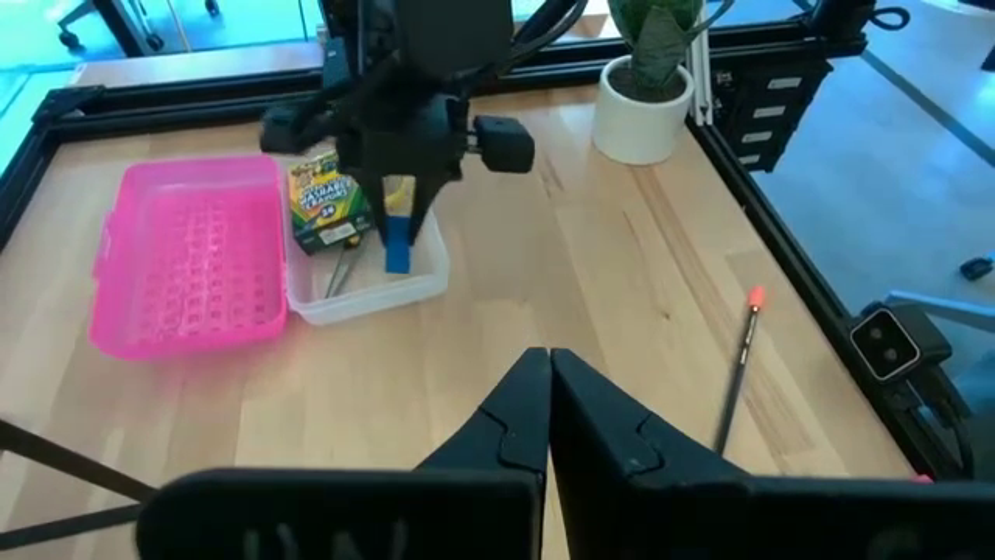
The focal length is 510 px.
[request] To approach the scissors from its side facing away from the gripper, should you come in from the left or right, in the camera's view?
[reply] left
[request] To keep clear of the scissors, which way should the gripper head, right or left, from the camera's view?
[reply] right
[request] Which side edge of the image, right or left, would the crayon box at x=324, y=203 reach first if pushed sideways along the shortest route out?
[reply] left
